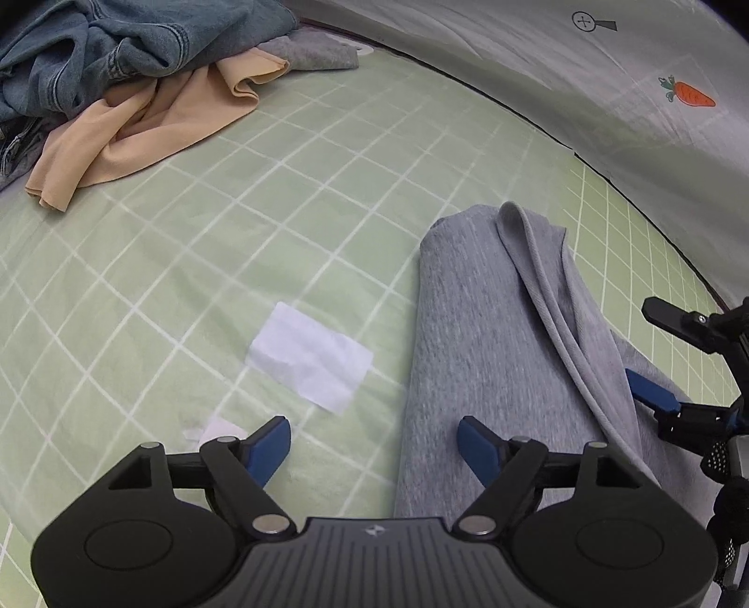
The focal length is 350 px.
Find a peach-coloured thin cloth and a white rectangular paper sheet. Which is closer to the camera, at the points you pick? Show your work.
Peach-coloured thin cloth: at (141, 126), depth ≈ 19.9 cm
White rectangular paper sheet: at (312, 358), depth ≈ 17.9 cm
Comparison: 17.9 < 19.9
Answer: white rectangular paper sheet
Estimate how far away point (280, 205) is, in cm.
20.9
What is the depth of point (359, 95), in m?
0.277
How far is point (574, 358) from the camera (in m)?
0.188
